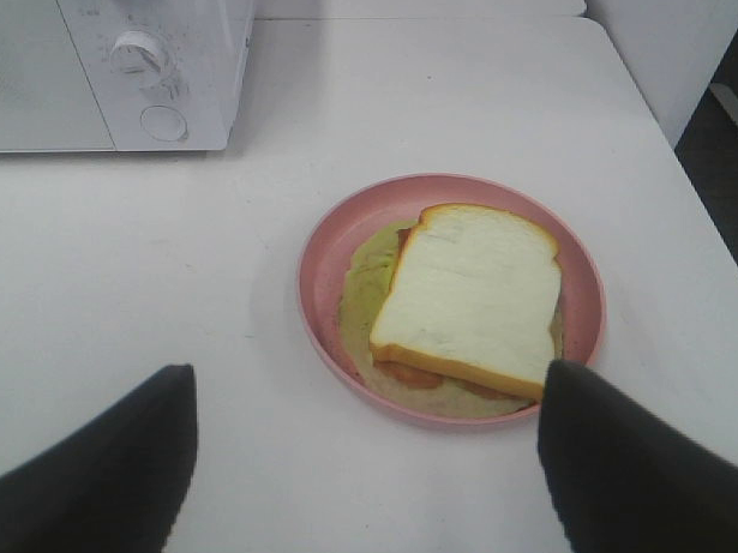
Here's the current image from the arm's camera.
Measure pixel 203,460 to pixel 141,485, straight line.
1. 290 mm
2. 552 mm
1
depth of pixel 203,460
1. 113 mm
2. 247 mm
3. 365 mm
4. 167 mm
3
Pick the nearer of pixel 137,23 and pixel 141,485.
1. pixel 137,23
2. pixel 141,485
2
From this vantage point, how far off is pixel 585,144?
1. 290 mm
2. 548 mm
2
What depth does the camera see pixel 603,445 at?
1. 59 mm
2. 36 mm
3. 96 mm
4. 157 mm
3
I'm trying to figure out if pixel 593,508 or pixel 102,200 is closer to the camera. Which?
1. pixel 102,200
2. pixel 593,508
2
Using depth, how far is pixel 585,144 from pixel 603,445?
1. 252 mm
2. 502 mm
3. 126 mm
2
